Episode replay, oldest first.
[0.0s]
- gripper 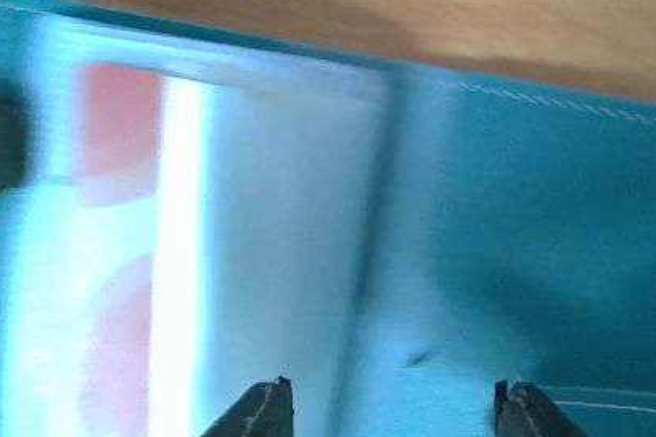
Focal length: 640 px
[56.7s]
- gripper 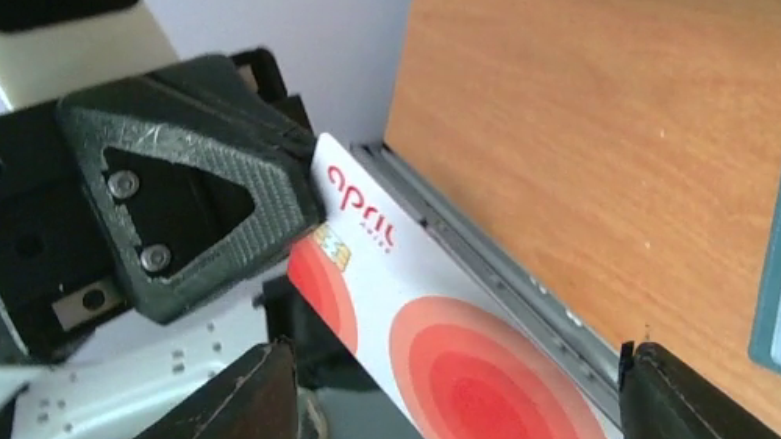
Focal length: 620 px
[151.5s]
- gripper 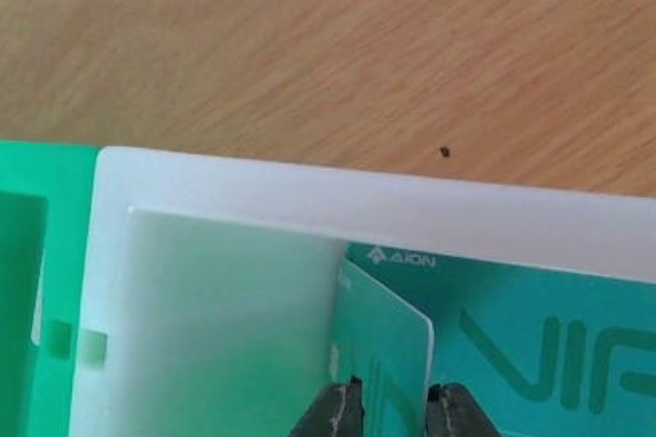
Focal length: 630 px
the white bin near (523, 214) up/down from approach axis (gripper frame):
up 3.5 cm
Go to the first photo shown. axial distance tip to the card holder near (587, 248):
2.5 cm
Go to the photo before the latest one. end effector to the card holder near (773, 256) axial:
14.9 cm
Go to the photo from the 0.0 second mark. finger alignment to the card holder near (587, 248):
right 3.4 cm, then up 1.5 cm
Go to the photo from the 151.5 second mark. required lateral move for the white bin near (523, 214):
right
